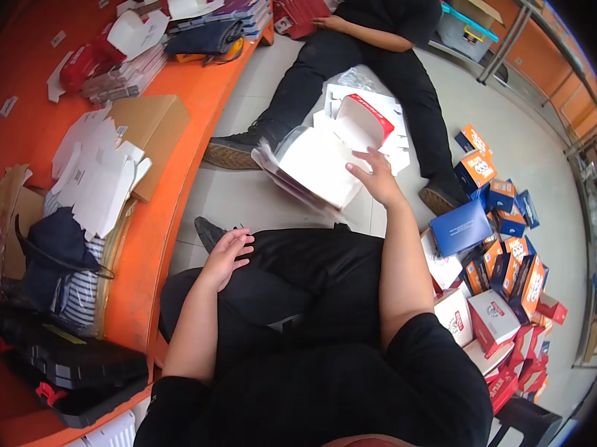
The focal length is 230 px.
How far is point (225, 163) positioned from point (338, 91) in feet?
1.770

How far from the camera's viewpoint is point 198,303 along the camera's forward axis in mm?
333

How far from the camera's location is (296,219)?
667 mm

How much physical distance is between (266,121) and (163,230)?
1.493ft

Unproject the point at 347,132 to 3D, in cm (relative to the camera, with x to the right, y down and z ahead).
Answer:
(17.2, -31.0, 73.4)

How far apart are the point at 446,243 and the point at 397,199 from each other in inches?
11.39

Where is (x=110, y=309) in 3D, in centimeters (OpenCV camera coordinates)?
(-44.2, 20.1, 38.1)

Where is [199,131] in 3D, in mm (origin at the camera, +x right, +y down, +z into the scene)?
(-248, -238, 515)

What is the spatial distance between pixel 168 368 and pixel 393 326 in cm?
37.1

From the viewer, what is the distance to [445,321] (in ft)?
1.530

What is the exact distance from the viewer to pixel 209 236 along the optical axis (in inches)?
21.26

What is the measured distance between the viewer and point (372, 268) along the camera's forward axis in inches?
16.24

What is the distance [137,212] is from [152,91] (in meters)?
0.466

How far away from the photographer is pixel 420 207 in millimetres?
696

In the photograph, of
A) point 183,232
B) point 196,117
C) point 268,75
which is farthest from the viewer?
point 268,75

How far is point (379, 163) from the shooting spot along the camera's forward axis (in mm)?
398

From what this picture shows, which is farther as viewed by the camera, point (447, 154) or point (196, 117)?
point (447, 154)

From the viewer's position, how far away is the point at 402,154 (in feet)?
2.389

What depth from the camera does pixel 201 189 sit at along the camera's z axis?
668mm

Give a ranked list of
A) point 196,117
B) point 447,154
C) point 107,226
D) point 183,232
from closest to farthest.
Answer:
1. point 107,226
2. point 196,117
3. point 183,232
4. point 447,154

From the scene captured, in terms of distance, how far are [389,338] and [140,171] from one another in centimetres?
52.9

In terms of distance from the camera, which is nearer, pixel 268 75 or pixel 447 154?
pixel 447 154
